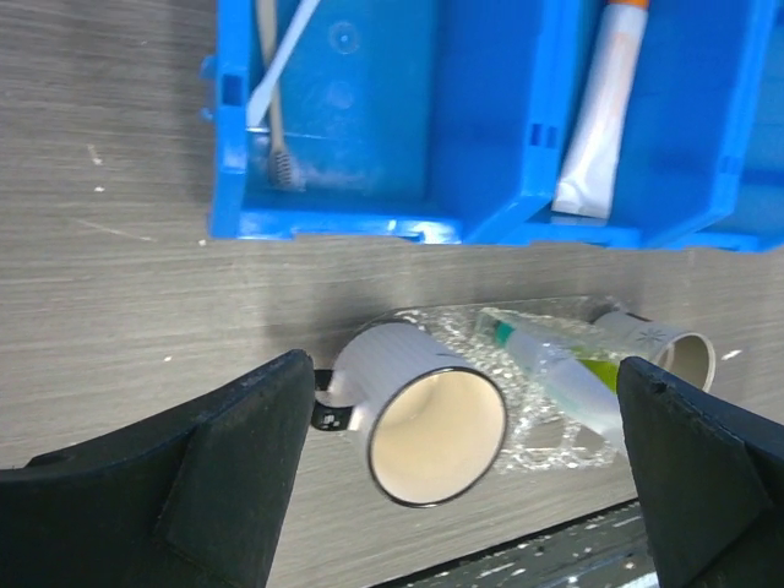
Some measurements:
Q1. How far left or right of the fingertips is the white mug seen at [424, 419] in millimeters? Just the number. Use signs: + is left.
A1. 32

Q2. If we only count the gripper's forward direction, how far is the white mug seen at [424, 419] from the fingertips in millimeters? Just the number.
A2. 97

